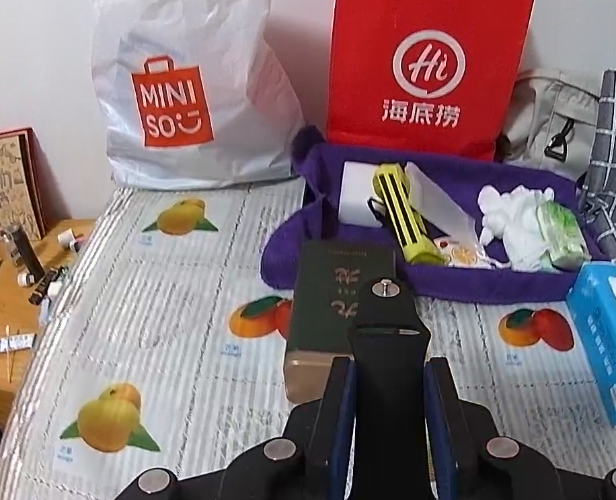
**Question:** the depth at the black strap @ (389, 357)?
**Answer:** I'd say 12.0 centimetres.

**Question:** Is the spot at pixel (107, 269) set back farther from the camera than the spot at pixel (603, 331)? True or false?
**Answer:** True

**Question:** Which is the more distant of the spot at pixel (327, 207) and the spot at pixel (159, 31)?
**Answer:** That would be the spot at pixel (327, 207).

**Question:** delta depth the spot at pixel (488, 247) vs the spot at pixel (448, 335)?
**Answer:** By about 7.7 centimetres.

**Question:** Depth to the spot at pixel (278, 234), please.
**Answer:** 38.3 centimetres or so.

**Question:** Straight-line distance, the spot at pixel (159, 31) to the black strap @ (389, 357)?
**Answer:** It's about 36.7 centimetres.

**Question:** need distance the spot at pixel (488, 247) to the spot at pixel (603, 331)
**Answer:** My estimate is 16.2 centimetres.

